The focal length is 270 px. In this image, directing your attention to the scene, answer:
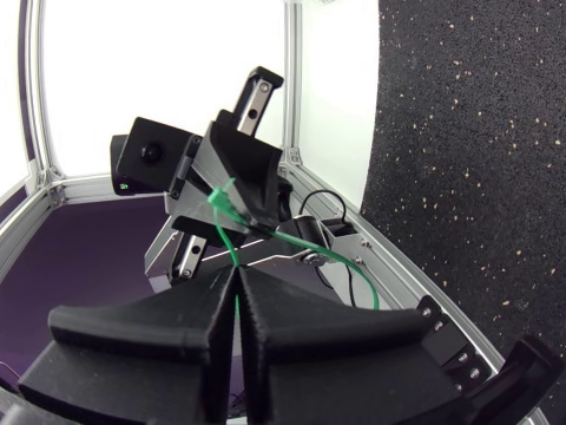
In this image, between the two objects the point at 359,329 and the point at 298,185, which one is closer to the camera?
the point at 359,329

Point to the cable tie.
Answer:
(226, 202)

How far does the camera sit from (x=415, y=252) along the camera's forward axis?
375 mm

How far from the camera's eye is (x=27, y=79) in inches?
16.24

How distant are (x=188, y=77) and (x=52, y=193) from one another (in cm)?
53.5

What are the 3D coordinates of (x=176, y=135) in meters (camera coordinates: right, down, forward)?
(-0.074, -0.055, 0.173)

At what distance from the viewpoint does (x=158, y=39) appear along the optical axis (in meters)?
0.552

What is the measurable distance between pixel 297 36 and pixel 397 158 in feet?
1.616

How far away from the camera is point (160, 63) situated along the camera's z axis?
588mm

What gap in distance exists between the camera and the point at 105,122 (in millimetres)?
609

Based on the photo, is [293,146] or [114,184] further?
[293,146]

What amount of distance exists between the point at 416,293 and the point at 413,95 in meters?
0.281

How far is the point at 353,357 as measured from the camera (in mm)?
43

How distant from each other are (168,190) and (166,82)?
23.65 inches

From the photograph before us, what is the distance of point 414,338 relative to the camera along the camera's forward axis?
0.140ft

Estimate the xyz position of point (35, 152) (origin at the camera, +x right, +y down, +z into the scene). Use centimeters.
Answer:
(-70.2, -16.7, 51.3)

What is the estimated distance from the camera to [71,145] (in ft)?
1.957

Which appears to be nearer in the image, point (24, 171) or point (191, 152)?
point (191, 152)
